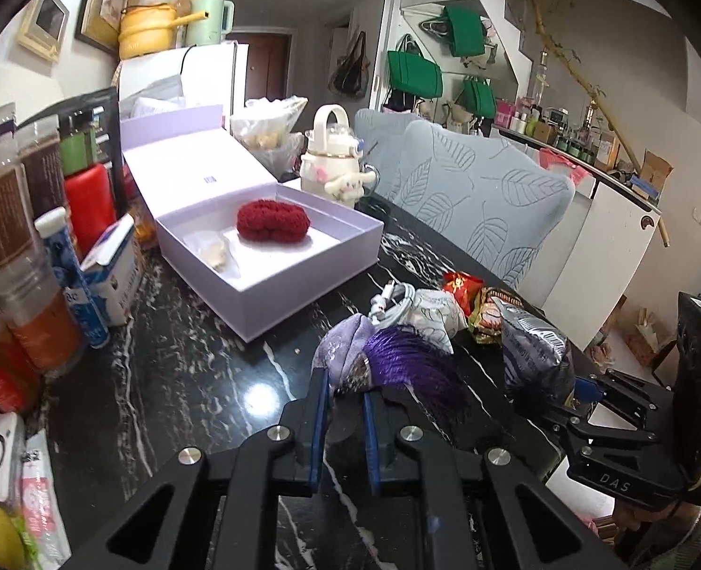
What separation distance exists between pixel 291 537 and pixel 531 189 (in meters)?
0.613

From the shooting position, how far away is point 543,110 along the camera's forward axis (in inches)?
50.10

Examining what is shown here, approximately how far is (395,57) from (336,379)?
216.5 centimetres

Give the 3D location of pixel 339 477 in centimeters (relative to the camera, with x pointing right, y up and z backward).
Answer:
(-0.7, -13.2, -16.7)

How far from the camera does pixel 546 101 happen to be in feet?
4.450

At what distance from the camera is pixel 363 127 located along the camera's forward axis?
1.034 meters

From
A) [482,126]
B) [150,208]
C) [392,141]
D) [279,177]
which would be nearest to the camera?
[150,208]

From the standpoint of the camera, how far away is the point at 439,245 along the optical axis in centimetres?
47.9

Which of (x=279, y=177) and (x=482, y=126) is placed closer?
(x=279, y=177)

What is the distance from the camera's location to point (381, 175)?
0.757 meters

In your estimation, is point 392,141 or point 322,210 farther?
point 392,141

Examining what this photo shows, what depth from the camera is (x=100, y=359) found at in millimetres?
199

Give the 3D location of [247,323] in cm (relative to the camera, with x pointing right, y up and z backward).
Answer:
(-9.2, -3.4, -24.7)

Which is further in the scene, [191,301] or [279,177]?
[279,177]

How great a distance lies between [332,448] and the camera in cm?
18.5

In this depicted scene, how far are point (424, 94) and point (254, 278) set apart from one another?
6.763 feet

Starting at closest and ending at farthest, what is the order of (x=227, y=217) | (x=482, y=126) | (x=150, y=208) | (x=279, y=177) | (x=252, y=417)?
(x=252, y=417) → (x=150, y=208) → (x=227, y=217) → (x=279, y=177) → (x=482, y=126)

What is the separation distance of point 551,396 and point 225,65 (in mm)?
1268

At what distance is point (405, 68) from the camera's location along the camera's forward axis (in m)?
1.548

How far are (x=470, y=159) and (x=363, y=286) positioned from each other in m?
0.449

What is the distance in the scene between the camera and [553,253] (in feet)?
4.403

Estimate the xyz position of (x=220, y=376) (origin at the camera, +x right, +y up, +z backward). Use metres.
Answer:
(-0.111, -0.077, -0.220)

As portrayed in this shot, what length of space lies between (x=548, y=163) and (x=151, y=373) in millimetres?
1707
